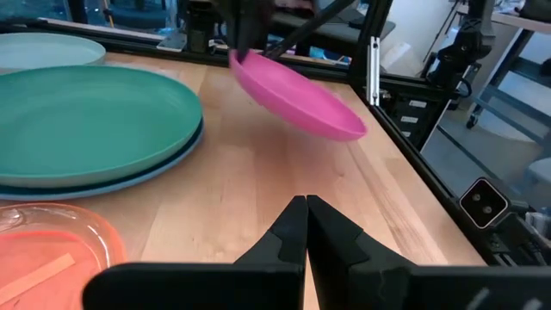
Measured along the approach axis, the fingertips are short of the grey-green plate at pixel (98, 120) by 24.5 cm.
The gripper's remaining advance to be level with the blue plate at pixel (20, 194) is 10.5 cm.
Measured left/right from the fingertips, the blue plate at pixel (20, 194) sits 22.1 cm left.
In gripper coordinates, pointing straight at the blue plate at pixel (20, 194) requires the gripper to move down.
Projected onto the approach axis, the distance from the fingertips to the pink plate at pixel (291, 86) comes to 30.9 cm.
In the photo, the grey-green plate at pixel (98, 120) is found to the left of the gripper.
